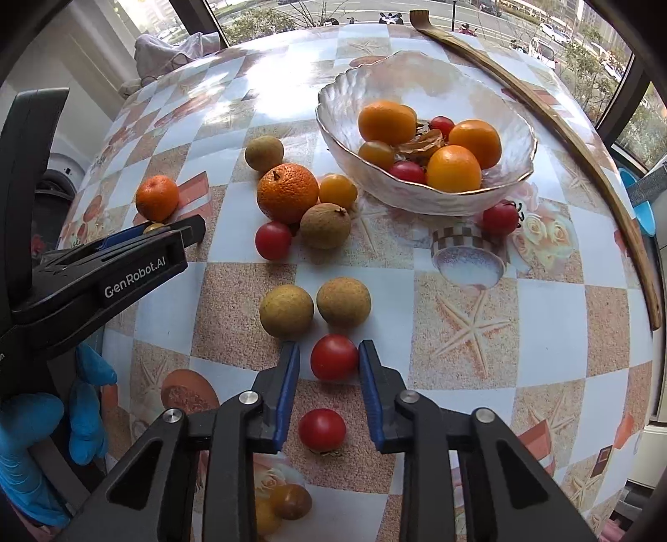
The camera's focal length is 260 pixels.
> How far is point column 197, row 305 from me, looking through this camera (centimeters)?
15.2 centimeters
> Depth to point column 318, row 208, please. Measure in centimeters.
12.6 centimeters
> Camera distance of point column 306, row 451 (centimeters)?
11.9 centimeters
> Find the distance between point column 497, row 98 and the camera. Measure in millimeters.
104 millimeters
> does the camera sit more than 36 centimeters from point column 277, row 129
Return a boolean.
False
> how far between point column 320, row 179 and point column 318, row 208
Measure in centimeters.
4.6 centimeters
